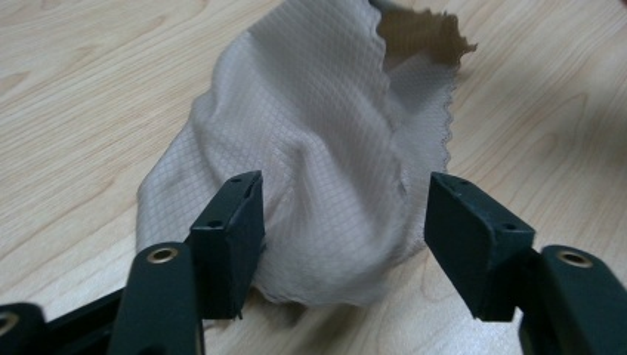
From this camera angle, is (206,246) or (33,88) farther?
(33,88)

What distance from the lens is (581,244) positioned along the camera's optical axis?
0.14m

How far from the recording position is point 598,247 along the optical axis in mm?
138

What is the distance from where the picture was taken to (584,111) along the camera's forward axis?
0.19m

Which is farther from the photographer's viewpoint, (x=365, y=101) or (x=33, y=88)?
(x=33, y=88)

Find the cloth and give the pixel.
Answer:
(326,163)

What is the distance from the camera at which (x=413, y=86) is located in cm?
18.0

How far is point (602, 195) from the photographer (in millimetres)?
154

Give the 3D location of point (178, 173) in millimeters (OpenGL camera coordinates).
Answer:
(-51, 1, -123)

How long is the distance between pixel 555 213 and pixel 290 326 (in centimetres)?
13.0

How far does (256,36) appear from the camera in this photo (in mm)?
123

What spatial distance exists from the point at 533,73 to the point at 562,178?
0.08 meters

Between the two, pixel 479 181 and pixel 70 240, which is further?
pixel 479 181

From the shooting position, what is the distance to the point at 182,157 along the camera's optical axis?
0.13 m

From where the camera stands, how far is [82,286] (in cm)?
11.7

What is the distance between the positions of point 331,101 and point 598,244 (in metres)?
0.13

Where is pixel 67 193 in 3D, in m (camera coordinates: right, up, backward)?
(-0.105, -0.007, -0.136)

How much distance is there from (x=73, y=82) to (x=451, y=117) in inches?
8.10
